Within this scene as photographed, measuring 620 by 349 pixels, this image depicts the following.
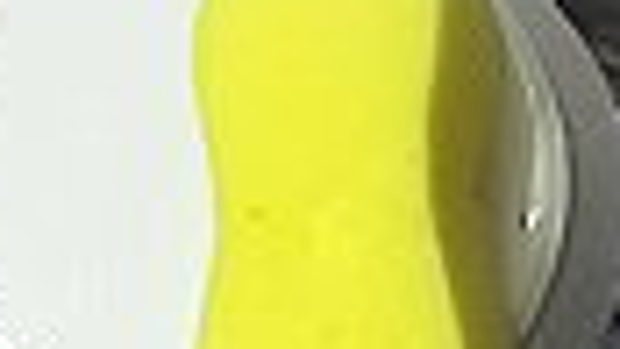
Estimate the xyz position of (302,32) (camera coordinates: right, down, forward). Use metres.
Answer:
(-0.002, -0.054, 0.238)

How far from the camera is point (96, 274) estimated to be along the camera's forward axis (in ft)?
1.224

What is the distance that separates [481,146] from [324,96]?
6.2 centimetres

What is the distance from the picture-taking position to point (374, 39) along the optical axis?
8.80 inches

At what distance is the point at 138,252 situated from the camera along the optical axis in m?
0.351

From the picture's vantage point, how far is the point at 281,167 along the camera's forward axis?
9.45 inches

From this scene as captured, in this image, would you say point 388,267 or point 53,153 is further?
point 53,153

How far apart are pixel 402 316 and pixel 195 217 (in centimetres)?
15.0

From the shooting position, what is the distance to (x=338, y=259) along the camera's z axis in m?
0.225

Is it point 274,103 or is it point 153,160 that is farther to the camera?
point 153,160

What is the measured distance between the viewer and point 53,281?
1.302 ft

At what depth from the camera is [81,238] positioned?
1.262ft

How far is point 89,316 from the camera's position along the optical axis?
0.372 m

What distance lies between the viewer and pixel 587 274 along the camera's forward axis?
0.857ft

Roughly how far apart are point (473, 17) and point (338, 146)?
6.8 cm

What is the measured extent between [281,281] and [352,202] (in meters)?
0.043

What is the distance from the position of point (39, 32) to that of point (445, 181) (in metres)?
0.336

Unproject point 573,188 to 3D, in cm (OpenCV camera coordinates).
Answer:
(10.9, 0.6, 25.0)

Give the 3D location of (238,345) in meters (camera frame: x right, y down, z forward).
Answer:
(-0.028, 0.068, 0.247)

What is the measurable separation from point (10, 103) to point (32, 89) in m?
0.028

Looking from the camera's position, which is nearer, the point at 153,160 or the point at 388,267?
the point at 388,267
